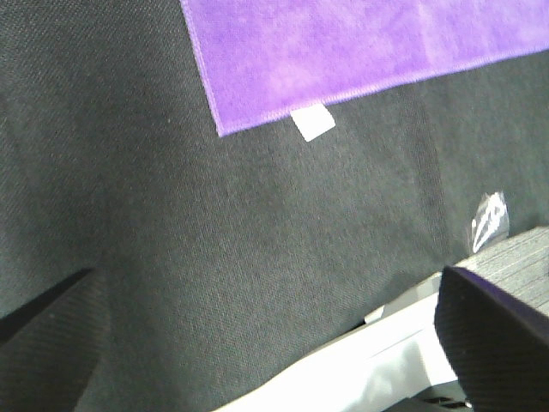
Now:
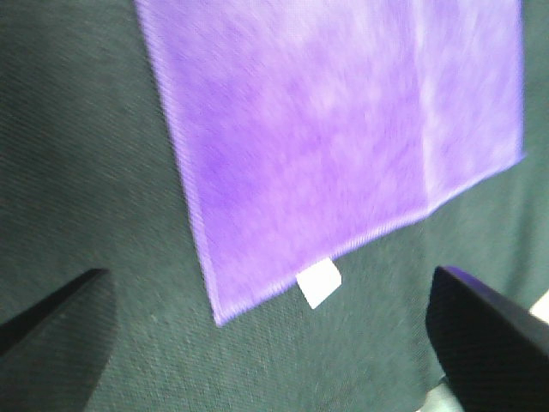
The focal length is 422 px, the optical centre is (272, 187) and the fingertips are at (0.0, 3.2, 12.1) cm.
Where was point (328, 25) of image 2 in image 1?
out of view
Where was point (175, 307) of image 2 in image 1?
[185, 115]
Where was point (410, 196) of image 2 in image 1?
[408, 57]
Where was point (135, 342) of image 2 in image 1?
[155, 135]
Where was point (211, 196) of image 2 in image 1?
[207, 32]
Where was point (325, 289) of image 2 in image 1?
[319, 128]
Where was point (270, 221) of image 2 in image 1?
[262, 61]
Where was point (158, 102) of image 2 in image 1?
out of view
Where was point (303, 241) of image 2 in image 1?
[295, 83]
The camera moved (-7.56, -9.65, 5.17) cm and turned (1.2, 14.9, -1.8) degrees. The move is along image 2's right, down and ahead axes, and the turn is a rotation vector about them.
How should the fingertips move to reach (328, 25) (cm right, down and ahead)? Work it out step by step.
Match in image 1: out of view, so can't triangulate
Depth ≈ 22.9 cm
Right of the camera = (x - centre x) × depth / focal length = (328 - 272) × 22.9 / 422 = 3.0 cm
Down from the camera = (y - centre y) × depth / focal length = (25 - 187) × 22.9 / 422 = -8.8 cm
Offset = (right, down, depth) - fingertips = (3.0, -8.8, 22.9) - (0.0, 3.2, 12.1) = (3.0, -12.0, 10.8) cm
Between the fingers? no
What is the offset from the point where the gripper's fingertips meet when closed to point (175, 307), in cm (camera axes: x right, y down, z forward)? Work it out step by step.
Match in image 1: (185, 115)
Lens distortion: small
With the camera's turn undone = (185, 115) rotated by (-1.2, -14.9, 1.8) degrees = (64, 113)
Disparity in y = 113 - 307 = -194 px
Pixels from centre = 113 - 187 = -74 px
Depth = (focal length × move down - pixels from centre × move ahead) / disparity = (422 × (-9.65) - (-74) × 5.17) / (-194) = (-4072.3 - (-382.58)) / (-194) = -3689.72 / (-194) = 19.0 cm
Right of the camera = (x - centre x) × depth / focal length = (175 - 272) × 19.0 / 422 = -4.4 cm
Down from the camera = (y - centre y) × depth / focal length = (307 - 187) × 19.0 / 422 = 5.4 cm
Offset = (right, down, depth) - fingertips = (-4.4, 5.4, 19.0) - (0.0, 3.2, 12.1) = (-4.4, 2.2, 6.9) cm
Between the fingers? no
